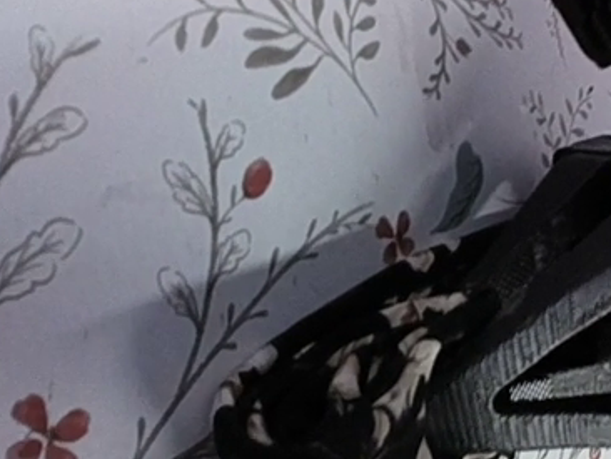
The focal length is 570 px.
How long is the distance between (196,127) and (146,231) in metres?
0.020

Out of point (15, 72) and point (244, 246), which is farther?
point (244, 246)

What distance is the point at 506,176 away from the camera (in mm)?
156

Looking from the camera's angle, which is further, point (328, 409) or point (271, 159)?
point (271, 159)

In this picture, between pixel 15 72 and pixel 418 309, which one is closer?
pixel 15 72

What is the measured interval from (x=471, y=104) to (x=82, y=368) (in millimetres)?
115

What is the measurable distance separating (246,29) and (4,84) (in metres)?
0.046

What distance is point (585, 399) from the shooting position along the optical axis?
107mm

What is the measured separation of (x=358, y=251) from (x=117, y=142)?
5.6 cm

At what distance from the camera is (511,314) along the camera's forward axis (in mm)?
100

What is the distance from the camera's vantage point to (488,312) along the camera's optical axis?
0.104 metres

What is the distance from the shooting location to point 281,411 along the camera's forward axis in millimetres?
89

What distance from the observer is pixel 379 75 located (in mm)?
124

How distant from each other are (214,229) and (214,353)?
0.071 ft

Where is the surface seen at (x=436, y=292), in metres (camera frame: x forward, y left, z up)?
(0.125, -0.029, -0.014)

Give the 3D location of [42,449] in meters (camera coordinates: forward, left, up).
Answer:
(0.079, 0.042, -0.034)

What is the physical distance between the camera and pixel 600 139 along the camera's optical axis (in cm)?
14.4

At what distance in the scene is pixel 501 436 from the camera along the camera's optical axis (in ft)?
0.330

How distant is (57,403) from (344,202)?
0.068 m

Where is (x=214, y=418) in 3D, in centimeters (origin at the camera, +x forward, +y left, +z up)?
(9.4, 1.6, -3.2)

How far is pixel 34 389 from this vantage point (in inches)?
3.11
